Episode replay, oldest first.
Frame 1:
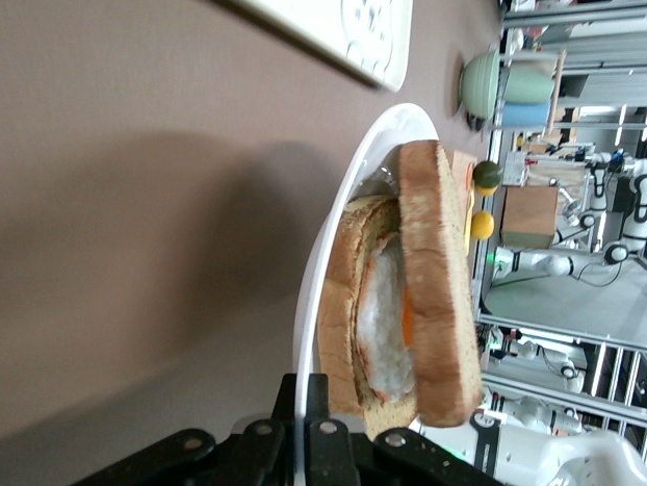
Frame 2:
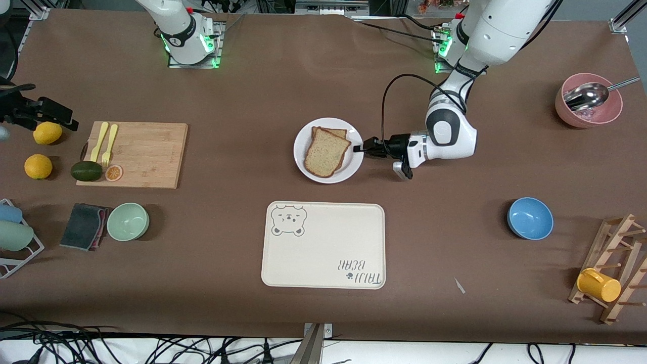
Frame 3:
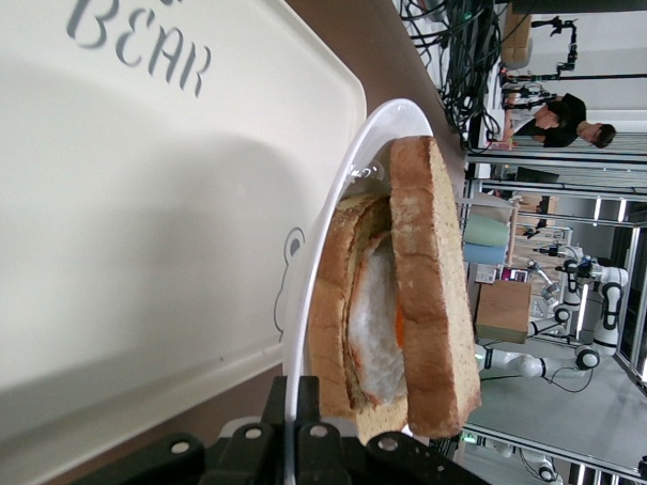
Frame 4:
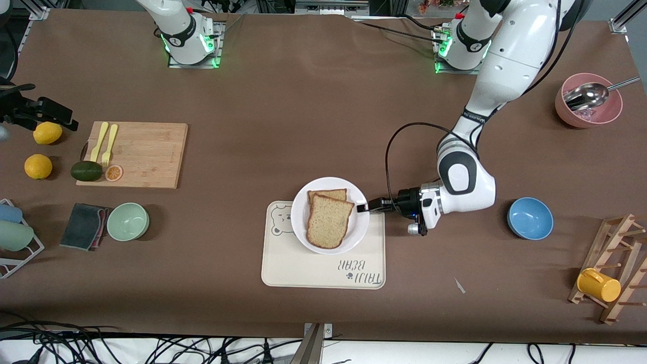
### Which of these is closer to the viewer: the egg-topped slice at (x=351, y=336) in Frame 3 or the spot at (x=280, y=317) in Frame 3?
the egg-topped slice at (x=351, y=336) in Frame 3

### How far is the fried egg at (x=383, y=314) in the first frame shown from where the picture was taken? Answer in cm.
19.2 centimeters

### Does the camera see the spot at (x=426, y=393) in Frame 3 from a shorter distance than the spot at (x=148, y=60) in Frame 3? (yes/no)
yes

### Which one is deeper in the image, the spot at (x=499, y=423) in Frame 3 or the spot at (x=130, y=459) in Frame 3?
the spot at (x=499, y=423) in Frame 3

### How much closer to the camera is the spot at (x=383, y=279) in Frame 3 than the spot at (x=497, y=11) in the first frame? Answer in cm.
91.1 centimeters

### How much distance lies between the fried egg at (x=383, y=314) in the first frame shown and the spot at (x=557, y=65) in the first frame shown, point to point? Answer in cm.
103.5 centimeters

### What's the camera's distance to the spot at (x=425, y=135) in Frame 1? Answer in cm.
23.1 centimeters

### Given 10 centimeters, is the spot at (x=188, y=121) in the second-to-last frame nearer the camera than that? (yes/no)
no

